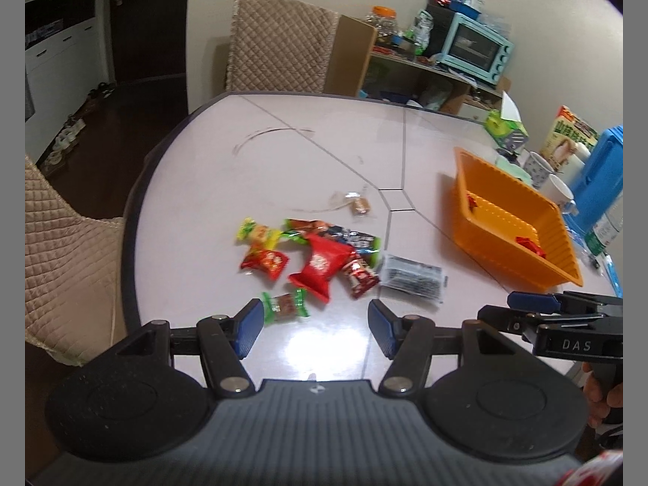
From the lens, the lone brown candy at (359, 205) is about 36.7 centimetres away.
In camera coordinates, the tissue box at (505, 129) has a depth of 66.2 centimetres.
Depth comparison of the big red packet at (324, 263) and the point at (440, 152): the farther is the point at (440, 152).
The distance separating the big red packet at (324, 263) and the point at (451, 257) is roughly 19.7 centimetres.
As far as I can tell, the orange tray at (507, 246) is 31.8 centimetres from the camera.
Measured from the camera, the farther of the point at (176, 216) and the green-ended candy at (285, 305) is the point at (176, 216).
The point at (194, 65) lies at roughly 110.1 centimetres from the camera.
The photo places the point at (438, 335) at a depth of 8.7 centimetres.
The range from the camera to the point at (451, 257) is 35.8 centimetres.
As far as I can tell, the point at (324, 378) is 23.3 centimetres from the camera.
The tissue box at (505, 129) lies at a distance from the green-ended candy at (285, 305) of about 82.5 centimetres.
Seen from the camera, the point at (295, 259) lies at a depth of 30.9 centimetres.
